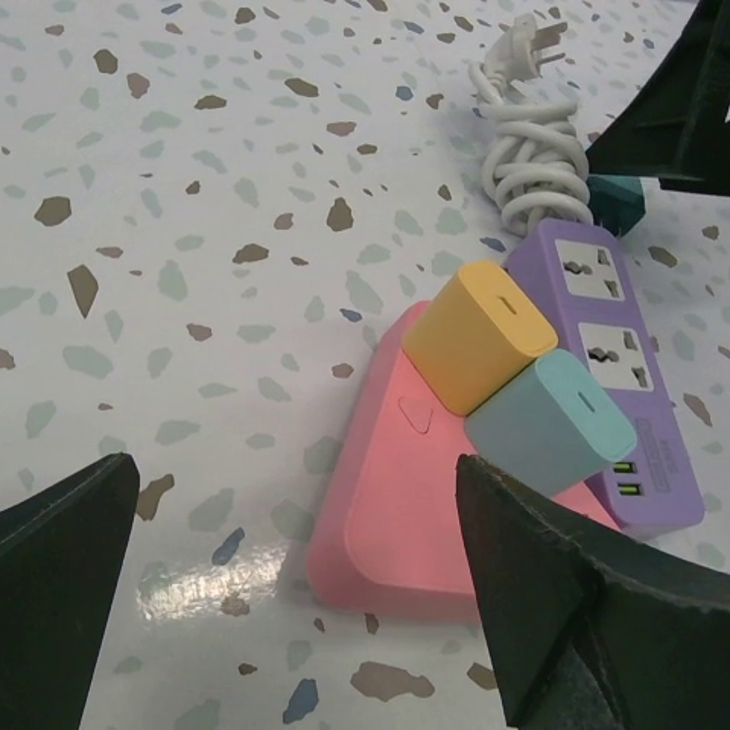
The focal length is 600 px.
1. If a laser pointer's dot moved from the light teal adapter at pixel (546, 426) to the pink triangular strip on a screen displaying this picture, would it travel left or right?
Left.
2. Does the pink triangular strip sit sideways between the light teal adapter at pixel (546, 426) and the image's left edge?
Yes.
